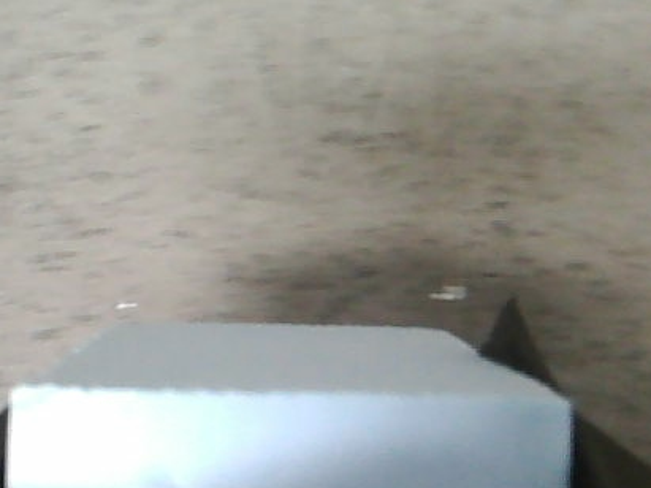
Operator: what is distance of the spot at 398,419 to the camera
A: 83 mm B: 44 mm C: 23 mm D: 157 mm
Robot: A
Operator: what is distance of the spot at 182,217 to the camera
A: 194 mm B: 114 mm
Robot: A
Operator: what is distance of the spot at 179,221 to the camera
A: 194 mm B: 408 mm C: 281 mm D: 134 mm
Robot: A
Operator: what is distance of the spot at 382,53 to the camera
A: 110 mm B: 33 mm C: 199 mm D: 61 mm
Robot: C
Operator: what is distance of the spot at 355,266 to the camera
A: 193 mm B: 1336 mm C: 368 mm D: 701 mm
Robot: A
